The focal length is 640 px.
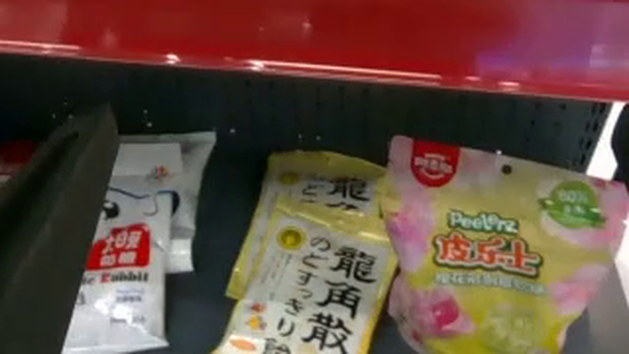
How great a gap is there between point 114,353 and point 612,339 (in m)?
0.884

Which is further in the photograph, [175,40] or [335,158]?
[335,158]

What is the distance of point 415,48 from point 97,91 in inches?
22.65

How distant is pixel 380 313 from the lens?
2.000 feet

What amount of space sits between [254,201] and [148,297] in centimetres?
16.7

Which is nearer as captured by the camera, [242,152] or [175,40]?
[175,40]

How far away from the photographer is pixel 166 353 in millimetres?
588

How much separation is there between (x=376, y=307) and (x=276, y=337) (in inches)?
3.78

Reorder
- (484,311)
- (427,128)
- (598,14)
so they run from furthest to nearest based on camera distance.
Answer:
(427,128) > (484,311) > (598,14)

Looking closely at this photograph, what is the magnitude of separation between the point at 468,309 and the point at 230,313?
0.732ft

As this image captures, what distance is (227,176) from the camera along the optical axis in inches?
29.08

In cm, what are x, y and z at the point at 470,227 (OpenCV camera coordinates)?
(11.8, 3.8, 49.2)

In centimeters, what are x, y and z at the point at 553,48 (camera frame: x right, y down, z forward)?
(8.3, -4.5, 22.3)

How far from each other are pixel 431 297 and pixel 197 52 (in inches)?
14.10

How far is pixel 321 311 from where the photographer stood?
59.0cm

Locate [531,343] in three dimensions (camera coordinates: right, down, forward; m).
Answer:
(0.178, 0.137, 0.537)

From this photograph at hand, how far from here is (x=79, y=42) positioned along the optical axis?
24.0 cm

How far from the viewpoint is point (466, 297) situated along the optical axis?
52.5 cm

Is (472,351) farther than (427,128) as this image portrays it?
No

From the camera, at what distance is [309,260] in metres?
0.627

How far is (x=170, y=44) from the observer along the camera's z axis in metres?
0.236

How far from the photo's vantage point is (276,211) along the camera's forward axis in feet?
2.187

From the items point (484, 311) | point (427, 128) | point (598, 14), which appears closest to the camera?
point (598, 14)
